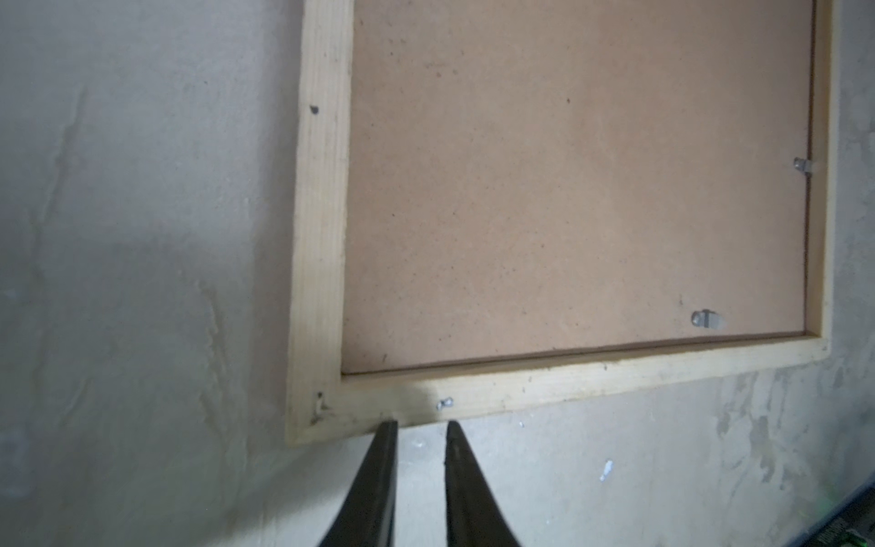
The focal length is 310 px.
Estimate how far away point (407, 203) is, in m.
0.113
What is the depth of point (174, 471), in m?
0.091
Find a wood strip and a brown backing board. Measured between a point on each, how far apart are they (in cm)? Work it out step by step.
Wood strip: pixel (326, 35), depth ≈ 9.5 cm
Brown backing board: pixel (579, 188), depth ≈ 14.2 cm
Offset in the image plane ≈ 10.8 cm
Depth offset = 14.2 - 9.5 = 4.7 cm
Total distance = √(offset in the image plane² + depth offset²) = √(10.8² + 4.7²) = 11.8 cm
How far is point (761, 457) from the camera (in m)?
0.212
